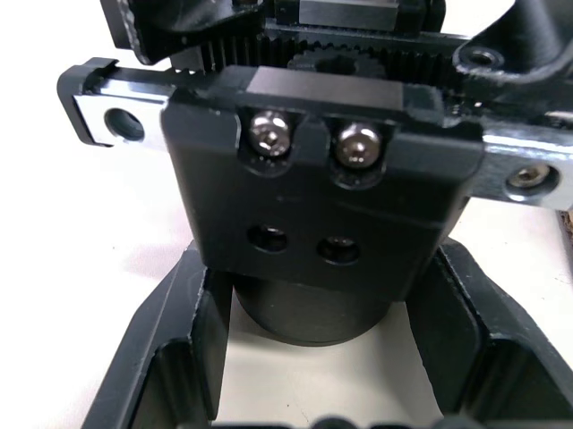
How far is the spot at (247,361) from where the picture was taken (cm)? 8.6 cm
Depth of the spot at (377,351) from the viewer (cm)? 8.8 cm
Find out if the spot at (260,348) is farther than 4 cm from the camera yes
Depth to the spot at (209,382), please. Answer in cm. 6.4 cm
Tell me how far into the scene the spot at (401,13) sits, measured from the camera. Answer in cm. 6.1 cm
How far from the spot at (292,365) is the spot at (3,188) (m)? 0.114 m
